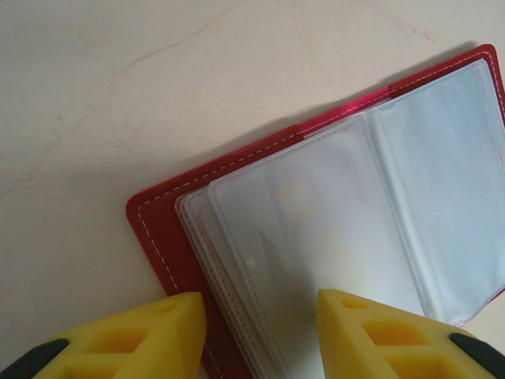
**Relative to the gripper, is the red wallet at (151, 213) on the left?**
yes

**How far should the fingers shift up or down, in the wrist frame, to be in line with the red wallet at (151, 213) (cm)? Roughly is fine. Don't use digits.**
up: three centimetres

